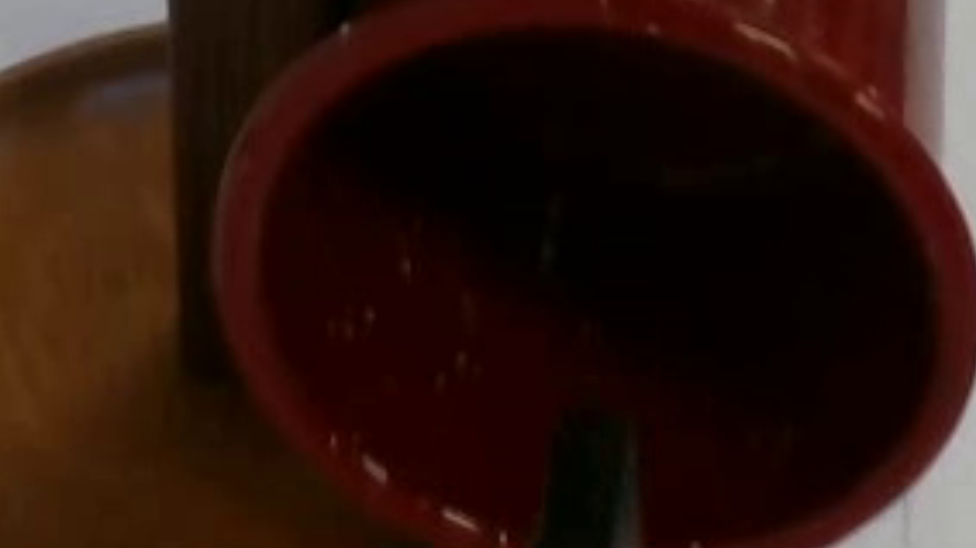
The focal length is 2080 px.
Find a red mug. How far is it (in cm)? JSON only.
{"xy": [608, 153], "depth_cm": 36.2}
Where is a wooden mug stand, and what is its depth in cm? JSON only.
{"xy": [32, 442], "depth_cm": 32.9}
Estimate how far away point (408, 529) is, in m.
0.296
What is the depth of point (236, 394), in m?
0.341
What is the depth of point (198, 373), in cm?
34.2
